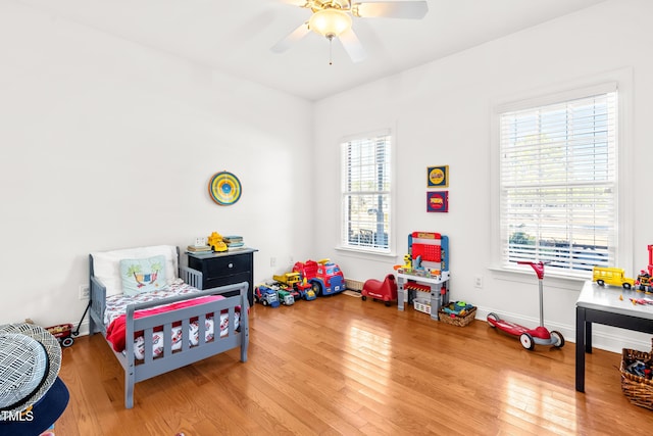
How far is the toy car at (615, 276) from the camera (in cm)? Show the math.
Endpoints: (591, 274), (635, 280)
Actual span ≈ 33.4 cm
Span in pixels = sqrt((635 - 591)^2 + (280 - 274)^2) = 44 px
Focal length ≈ 320 px
Depth = focal length * actual span / span in pixels = 320 * 33.4 / 44 = 242.9 cm
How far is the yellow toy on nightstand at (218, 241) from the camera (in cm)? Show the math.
Endpoints: (217, 231), (217, 252)
Actual span ≈ 24.4 cm
Span in pixels = 252 - 231 = 21 px
Depth = focal length * actual span / span in pixels = 320 * 24.4 / 21 = 371.8 cm
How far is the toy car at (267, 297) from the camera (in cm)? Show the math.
Endpoints: (255, 296), (278, 296)
Actual span ≈ 29.5 cm
Span in pixels = 278 - 255 = 23 px
Depth = focal length * actual span / span in pixels = 320 * 29.5 / 23 = 410.4 cm
